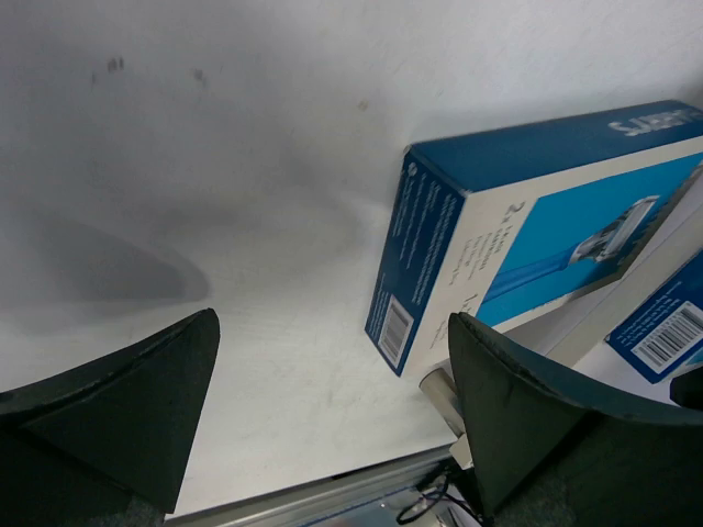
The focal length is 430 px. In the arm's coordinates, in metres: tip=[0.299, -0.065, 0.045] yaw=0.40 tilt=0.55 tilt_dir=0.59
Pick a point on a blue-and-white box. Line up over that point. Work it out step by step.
Blue-and-white box: at (657, 339)
Going straight down, the gripper lands at: (293, 260)
Gap right in the picture ≈ 0.170 m
Gap up in the picture ≈ -0.075 m
Picture right, in the arm's axes = (cos(yaw), sin(yaw)) = (cos(0.40), sin(0.40)) = (0.921, 0.389)
Picture up, in the arm's axes = (-sin(yaw), cos(yaw)) = (-0.389, 0.921)
Move = gap right × picture right + gap up × picture up = 0.170 × (0.921, 0.389) + (-0.075) × (-0.389, 0.921) = (0.186, -0.003) m
New position = tip + move = (0.299, -0.065) + (0.186, -0.003) = (0.485, -0.068) m
Length of the move = √(0.186² + (-0.003)²) = 0.186 m
Lined up before moving (within 0.02 m)? 0.186 ≥ 0.02, so no
